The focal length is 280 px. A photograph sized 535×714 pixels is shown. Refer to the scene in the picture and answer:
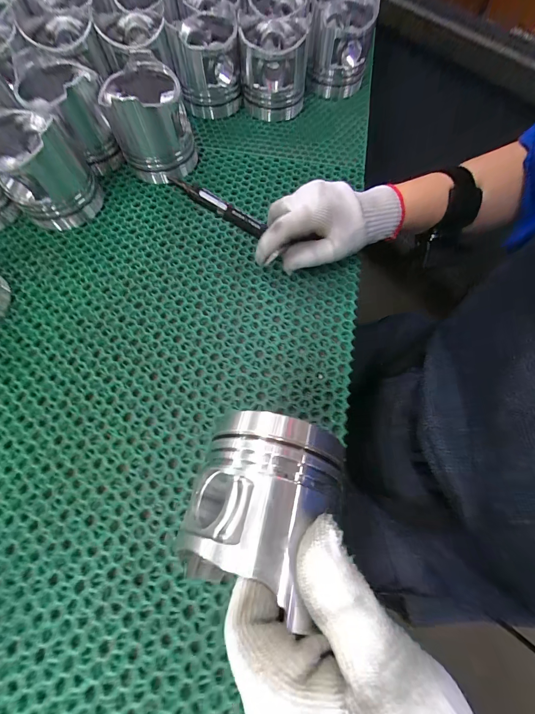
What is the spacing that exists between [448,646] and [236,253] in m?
0.632

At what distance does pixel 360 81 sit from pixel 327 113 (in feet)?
0.250

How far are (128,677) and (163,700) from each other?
2.8cm

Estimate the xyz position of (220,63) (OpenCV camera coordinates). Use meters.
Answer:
(-0.060, -0.380, 0.355)

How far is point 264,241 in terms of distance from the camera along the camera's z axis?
0.888ft

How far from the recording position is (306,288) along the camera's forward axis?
304 millimetres

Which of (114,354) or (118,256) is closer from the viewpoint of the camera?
(114,354)

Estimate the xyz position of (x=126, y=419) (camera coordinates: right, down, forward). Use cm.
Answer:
(-12.7, 5.6, 25.3)

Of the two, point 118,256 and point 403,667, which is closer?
point 403,667

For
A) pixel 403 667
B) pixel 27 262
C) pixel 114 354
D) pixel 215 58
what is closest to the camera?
pixel 403 667

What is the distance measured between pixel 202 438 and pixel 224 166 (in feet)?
1.134

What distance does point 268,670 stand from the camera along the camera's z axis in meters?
0.102

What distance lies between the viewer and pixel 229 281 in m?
0.306

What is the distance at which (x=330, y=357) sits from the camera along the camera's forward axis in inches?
10.84

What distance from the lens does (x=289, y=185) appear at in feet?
1.169

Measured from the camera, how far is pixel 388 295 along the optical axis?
780 millimetres

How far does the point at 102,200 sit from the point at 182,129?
13.0 centimetres

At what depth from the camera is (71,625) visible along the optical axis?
20.2cm

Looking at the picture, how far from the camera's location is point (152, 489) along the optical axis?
234mm

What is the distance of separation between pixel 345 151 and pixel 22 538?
555 mm

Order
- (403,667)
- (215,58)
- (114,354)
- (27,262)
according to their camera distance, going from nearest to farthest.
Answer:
(403,667) → (114,354) → (27,262) → (215,58)

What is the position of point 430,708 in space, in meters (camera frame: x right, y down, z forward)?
(0.055, 0.117, 0.092)

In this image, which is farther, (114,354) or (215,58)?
(215,58)
